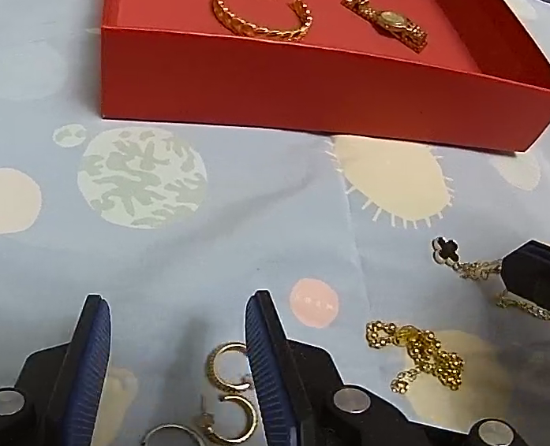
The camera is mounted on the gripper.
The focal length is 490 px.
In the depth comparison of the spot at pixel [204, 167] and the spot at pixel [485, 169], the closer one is the spot at pixel [204, 167].
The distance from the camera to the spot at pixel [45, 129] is 18.4 centimetres.
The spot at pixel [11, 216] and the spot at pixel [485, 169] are 23.5 centimetres apart.
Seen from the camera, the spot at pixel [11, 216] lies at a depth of 16.0 centimetres.
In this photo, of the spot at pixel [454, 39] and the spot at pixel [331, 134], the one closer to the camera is the spot at pixel [331, 134].
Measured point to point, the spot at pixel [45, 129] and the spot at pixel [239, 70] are 8.4 centimetres apart.
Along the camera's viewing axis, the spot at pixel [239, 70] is 18.5 centimetres out.
